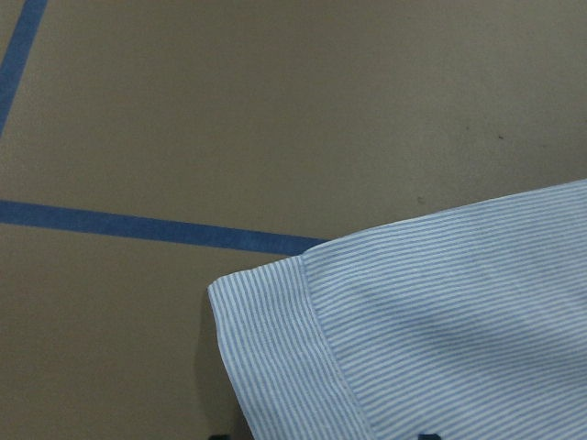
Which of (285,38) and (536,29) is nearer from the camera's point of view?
(285,38)

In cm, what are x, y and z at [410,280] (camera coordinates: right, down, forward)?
(5.4, 2.7, 19.8)

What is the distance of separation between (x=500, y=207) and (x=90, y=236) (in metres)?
0.202

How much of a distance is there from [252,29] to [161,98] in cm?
6.7

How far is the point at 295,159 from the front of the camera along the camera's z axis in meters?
0.214

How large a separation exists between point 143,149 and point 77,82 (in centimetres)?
4.7

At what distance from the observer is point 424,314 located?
194mm

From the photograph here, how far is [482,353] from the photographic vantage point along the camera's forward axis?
0.637 ft

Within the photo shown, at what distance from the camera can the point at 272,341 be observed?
6.79 inches

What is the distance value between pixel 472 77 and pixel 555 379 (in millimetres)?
172

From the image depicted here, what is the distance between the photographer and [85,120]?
198 millimetres

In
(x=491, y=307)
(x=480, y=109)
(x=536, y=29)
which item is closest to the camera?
(x=491, y=307)

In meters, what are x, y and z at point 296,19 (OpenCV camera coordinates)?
(0.002, -0.117, 0.245)

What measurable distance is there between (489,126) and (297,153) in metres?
0.118

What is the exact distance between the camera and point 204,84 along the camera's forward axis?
21.8cm

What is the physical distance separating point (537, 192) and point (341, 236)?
0.390ft

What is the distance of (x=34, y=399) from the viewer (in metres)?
0.157

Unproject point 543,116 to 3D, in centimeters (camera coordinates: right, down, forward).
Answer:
(15.1, -6.4, 25.8)

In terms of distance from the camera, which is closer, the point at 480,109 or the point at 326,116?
the point at 326,116

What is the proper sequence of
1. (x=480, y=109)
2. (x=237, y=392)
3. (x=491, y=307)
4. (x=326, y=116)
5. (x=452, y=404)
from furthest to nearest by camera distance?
(x=480, y=109)
(x=326, y=116)
(x=491, y=307)
(x=452, y=404)
(x=237, y=392)

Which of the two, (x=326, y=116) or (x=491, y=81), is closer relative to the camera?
(x=326, y=116)

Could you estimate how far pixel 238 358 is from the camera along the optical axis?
16.5cm

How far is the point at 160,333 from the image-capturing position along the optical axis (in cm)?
17.3
